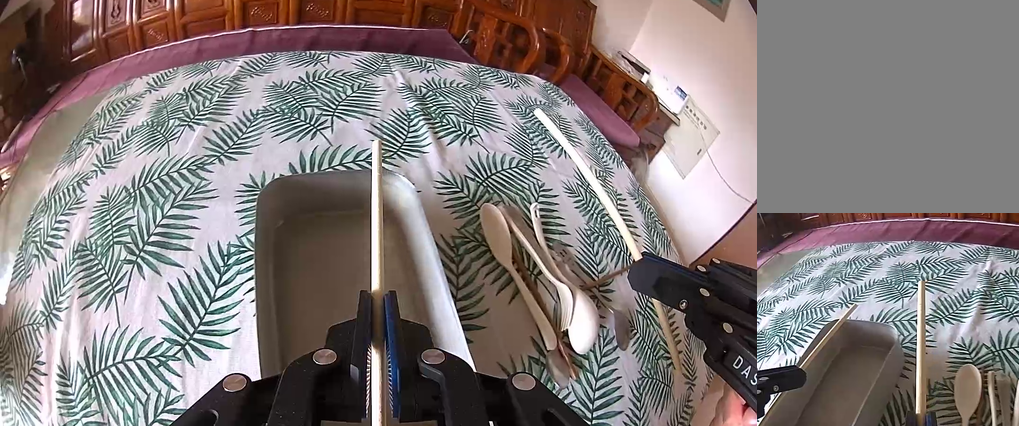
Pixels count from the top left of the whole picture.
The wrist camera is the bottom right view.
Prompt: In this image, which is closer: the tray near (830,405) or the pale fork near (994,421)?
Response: The pale fork.

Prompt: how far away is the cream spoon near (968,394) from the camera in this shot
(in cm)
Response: About 24.7 cm.

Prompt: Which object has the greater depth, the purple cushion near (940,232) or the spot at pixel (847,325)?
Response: The purple cushion near (940,232).

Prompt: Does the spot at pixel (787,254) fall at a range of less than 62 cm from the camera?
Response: No.

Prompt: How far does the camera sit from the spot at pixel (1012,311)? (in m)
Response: About 0.349 m.

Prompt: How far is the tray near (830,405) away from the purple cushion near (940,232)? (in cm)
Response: About 88.5 cm.

